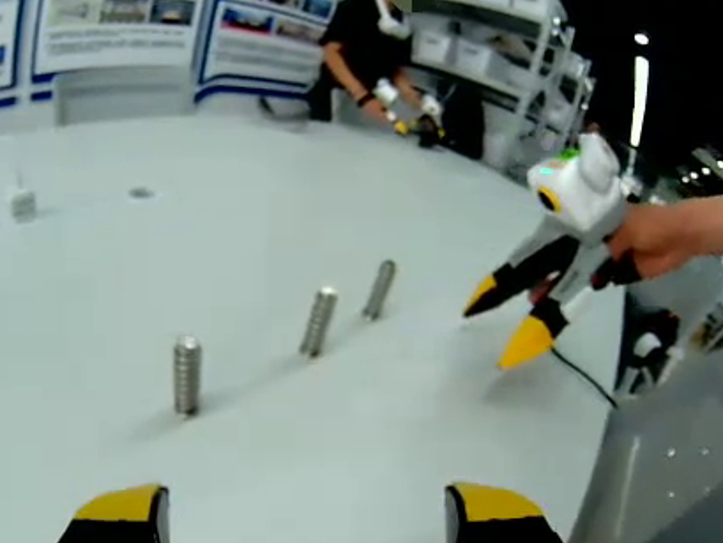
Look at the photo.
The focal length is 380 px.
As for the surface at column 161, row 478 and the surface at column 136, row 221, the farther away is the surface at column 136, row 221.
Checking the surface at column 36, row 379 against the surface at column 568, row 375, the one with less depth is the surface at column 36, row 379.
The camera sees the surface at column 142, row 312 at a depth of two hundred fifty-nine millimetres.
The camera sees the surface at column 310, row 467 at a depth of one hundred ninety-seven millimetres.
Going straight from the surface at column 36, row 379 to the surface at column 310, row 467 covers one hundred ninety-two millimetres.
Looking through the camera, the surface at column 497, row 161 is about two thousand two hundred fifty-two millimetres away.
